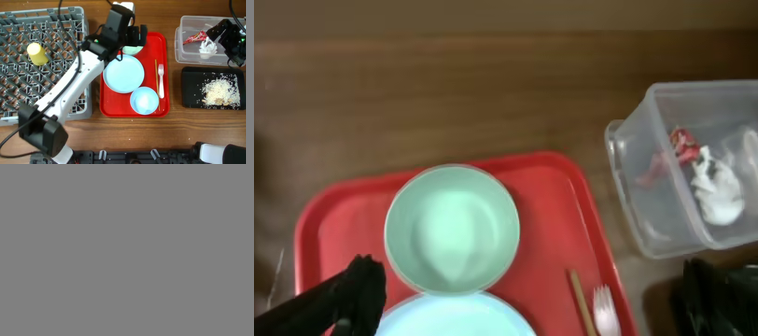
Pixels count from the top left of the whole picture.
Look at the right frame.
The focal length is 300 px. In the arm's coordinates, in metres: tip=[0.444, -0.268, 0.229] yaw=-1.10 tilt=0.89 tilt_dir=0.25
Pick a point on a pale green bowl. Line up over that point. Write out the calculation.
Pale green bowl: pixel (452, 229)
Spot straight below the gripper: (473, 290)
Gap right in the image ≈ -0.024 m
Gap up in the image ≈ 0.061 m
Image right, in the arm's axes = (cos(yaw), sin(yaw)) = (cos(-1.10), sin(-1.10)) = (0.454, -0.891)
Image up, in the arm's axes = (-sin(yaw), cos(yaw)) = (0.891, 0.454)
Move = gap right · image right + gap up · image up = -0.024 · (0.454, -0.891) + 0.061 · (0.891, 0.454) = (0.043, 0.049) m
New position = tip + move = (0.444, -0.268) + (0.043, 0.049) = (0.487, -0.219) m
Distance to move = √(0.043² + 0.049²) = 0.065 m
Already lined up (within 0.02 m)? 0.065 ≥ 0.02, so no
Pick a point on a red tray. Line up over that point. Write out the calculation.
Red tray: pixel (553, 215)
Spot straight below the gripper: (473, 290)
Gap right in the image ≈ 0.089 m
Gap up in the image ≈ 0.085 m
Image right, in the arm's axes = (cos(yaw), sin(yaw)) = (cos(-1.10), sin(-1.10)) = (0.454, -0.891)
Image up, in the arm's axes = (-sin(yaw), cos(yaw)) = (0.891, 0.454)
Move = gap right · image right + gap up · image up = 0.089 · (0.454, -0.891) + 0.085 · (0.891, 0.454) = (0.116, -0.041) m
New position = tip + move = (0.444, -0.268) + (0.116, -0.041) = (0.560, -0.309) m
Distance to move = √(0.116² + (-0.041)²) = 0.123 m
Already lined up (within 0.02 m)? 0.123 ≥ 0.02, so no
